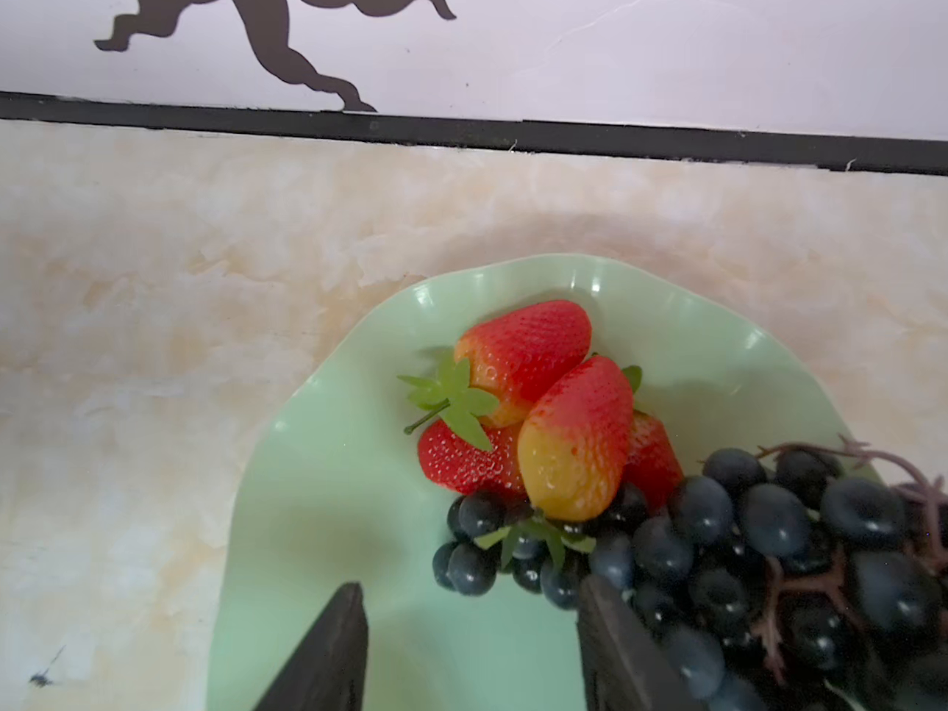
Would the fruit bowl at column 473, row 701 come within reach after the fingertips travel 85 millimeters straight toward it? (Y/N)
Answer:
N.
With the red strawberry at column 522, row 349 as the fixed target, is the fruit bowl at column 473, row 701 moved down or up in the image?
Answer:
Up.
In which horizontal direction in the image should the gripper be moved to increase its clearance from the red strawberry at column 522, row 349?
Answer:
Left.
